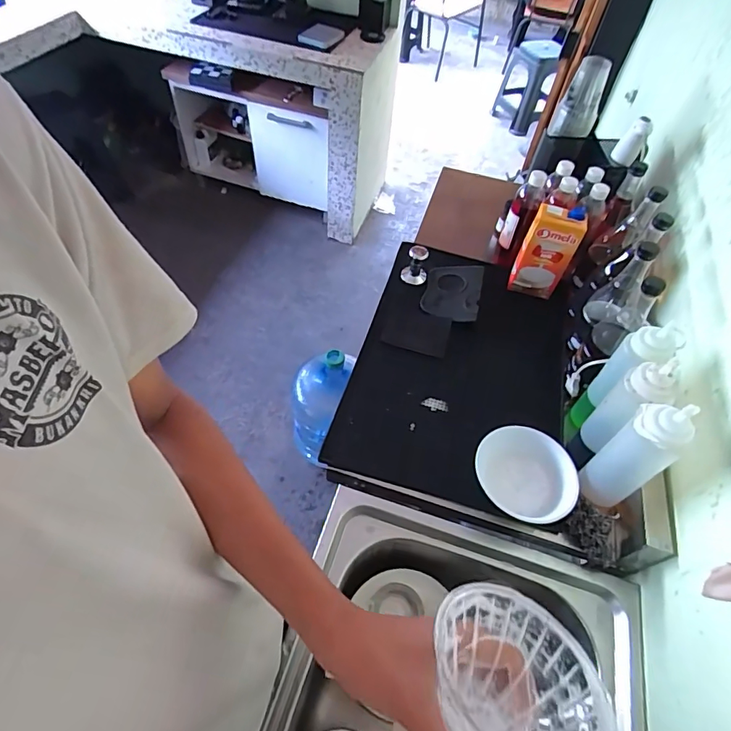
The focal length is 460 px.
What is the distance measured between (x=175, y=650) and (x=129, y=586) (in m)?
0.080

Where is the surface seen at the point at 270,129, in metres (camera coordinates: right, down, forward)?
(-0.466, -1.165, 2.251)

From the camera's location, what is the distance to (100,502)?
9.89 inches

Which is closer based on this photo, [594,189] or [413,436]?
[413,436]

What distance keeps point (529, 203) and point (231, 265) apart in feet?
4.985

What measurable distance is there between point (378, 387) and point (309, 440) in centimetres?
68.7

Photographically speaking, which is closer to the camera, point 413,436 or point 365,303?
point 413,436

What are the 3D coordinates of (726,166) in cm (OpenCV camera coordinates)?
(64.8, -35.7, 81.4)

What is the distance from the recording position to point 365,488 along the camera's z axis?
77.7 cm

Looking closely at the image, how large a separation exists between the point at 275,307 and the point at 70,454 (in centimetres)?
184.2

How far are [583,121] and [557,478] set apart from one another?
82.6 cm

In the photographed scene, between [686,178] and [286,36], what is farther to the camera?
[286,36]

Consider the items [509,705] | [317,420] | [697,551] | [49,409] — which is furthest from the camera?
[317,420]

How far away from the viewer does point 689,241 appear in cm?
87.4

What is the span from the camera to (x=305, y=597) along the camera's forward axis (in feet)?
1.136

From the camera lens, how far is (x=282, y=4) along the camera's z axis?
211.4 cm

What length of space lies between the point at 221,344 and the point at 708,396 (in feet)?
5.601

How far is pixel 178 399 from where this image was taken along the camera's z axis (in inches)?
16.93

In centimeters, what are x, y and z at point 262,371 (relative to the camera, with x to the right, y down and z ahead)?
(-42.5, 2.3, 191.4)

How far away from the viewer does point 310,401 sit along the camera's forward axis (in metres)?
1.398

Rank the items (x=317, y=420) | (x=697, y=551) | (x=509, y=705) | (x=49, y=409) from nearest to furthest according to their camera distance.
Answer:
(x=49, y=409) < (x=509, y=705) < (x=697, y=551) < (x=317, y=420)

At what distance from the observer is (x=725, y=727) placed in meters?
0.503

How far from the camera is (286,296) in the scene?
6.720 feet
